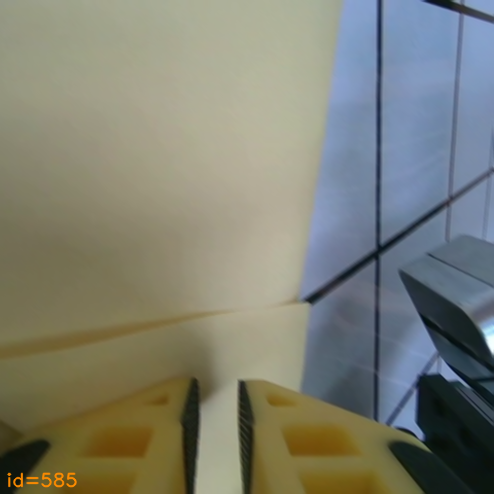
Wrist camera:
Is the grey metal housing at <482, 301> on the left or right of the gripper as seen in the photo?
For the grey metal housing at <482, 301>, it's right.

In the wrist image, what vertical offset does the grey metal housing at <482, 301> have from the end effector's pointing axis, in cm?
A correction of 2 cm up.

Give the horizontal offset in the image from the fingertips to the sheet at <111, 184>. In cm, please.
2 cm to the left, roughly.

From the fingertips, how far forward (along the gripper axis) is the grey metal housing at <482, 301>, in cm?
It's 1 cm.

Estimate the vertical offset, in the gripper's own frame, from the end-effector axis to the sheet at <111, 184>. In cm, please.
Move 5 cm up.

